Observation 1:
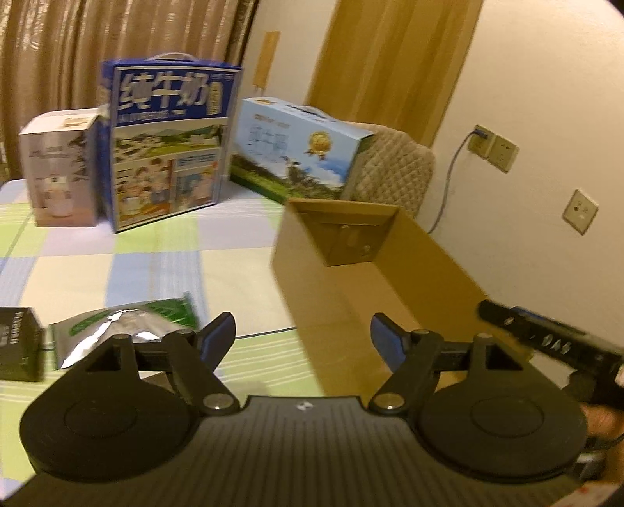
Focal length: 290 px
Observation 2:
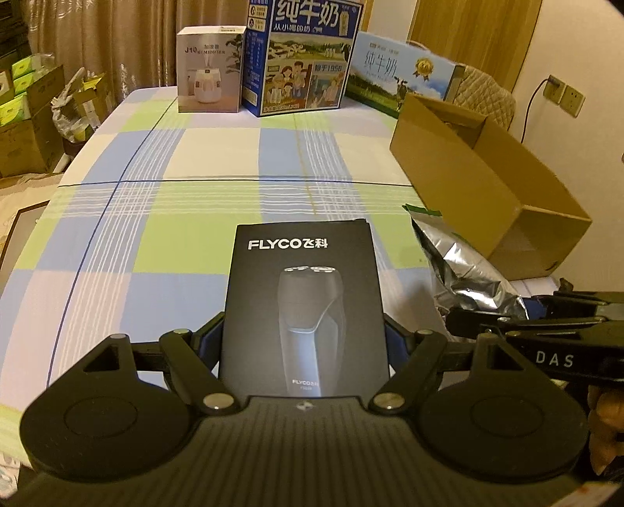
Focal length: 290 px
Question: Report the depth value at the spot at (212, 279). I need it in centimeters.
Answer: 28.0

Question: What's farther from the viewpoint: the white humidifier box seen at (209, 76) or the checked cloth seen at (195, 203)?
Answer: white humidifier box

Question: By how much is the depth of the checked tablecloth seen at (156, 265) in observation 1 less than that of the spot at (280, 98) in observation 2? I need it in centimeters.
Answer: 14.9

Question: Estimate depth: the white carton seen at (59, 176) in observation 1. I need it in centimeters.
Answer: 32.7

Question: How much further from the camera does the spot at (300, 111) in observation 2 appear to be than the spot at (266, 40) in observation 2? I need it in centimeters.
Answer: 16.5

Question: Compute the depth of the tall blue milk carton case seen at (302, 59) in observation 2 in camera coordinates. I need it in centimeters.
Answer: 49.9

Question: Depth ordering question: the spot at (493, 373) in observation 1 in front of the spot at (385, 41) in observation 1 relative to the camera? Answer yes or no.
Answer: Yes

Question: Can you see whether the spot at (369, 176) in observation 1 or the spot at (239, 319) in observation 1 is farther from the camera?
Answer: spot at (369, 176) in observation 1

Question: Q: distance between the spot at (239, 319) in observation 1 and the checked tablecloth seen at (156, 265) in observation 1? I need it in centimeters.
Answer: 15.4

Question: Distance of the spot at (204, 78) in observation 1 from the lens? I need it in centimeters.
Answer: 37.7

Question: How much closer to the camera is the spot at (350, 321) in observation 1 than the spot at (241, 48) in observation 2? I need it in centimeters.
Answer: 19.6

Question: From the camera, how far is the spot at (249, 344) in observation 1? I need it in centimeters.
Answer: 34.3

